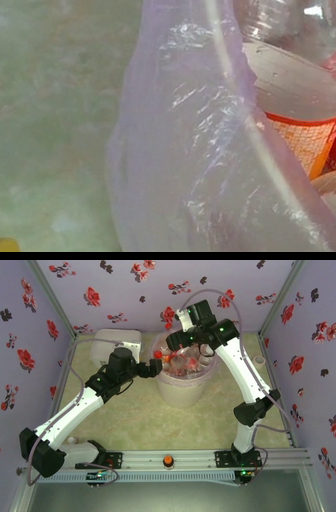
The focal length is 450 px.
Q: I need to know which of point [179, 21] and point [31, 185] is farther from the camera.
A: Point [31, 185]
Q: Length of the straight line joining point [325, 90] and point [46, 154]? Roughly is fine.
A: 12 inches
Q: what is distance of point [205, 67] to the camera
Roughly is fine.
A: 4 inches
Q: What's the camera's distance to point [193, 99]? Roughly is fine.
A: 4 inches
